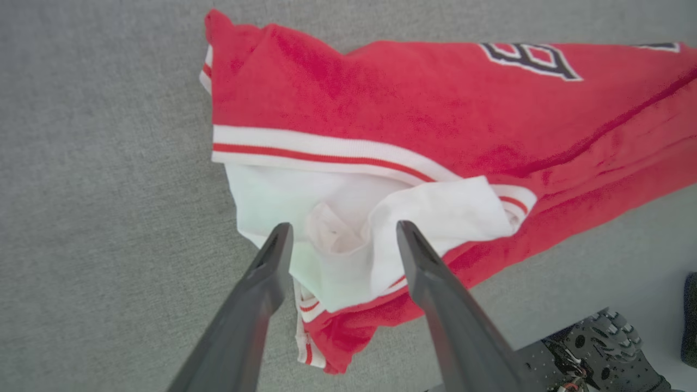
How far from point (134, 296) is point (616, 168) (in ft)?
0.97

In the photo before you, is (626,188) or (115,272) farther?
(626,188)

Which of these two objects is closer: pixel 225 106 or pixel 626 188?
pixel 225 106

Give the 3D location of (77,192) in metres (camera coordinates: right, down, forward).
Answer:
(-0.132, 0.002, 0.123)

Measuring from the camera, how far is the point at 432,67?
0.14 m

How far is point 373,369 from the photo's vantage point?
158 mm

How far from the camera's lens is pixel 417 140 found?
14.6 cm

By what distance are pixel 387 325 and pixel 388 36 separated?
0.525ft

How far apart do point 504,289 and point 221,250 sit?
0.561 ft

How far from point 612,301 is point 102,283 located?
32.5cm

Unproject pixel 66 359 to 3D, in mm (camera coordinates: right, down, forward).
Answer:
(-148, 90, 127)

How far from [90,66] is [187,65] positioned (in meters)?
0.05

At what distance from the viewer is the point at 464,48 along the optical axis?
0.15 meters

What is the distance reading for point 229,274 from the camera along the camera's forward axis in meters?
0.14

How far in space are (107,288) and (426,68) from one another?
0.651 ft

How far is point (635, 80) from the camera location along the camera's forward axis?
161 mm

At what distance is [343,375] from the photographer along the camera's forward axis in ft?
0.51

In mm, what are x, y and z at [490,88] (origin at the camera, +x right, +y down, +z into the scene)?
(82, -57, 150)

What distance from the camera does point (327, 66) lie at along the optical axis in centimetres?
12.8

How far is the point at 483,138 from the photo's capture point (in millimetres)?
153
